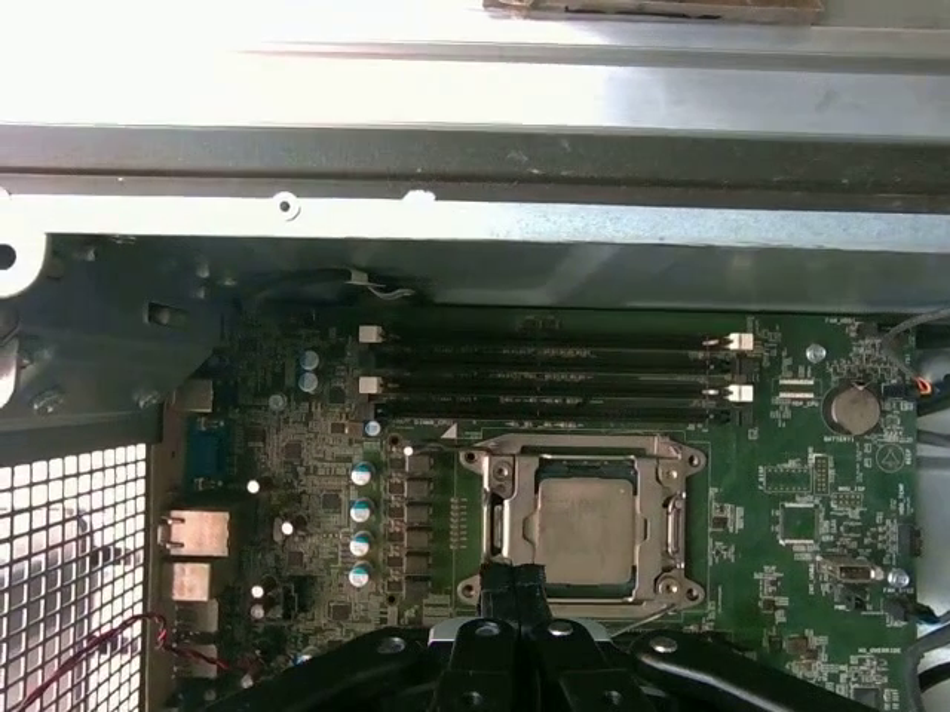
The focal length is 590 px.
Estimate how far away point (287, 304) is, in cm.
24.6
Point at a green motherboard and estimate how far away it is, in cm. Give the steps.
Location: (704, 470)
Edge pixels: (224, 472), (912, 516)
Size in the image = √((912 - 224)² + (516 - 472)²) = 689 px
True size ≈ 29.1 cm
Distance = focal length · true size / size in the image = 590 · 29.1 / 689 = 24.9 cm
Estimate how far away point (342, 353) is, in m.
0.248
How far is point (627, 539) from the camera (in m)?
0.238
